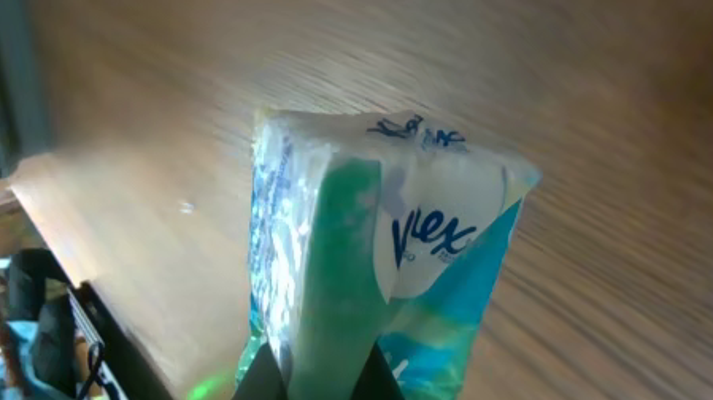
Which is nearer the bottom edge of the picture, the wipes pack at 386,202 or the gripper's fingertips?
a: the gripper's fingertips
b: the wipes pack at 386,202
a
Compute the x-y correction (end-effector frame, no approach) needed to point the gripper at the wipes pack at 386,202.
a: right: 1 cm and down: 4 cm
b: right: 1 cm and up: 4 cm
b
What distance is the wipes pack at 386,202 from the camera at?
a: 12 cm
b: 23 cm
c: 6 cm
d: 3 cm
c
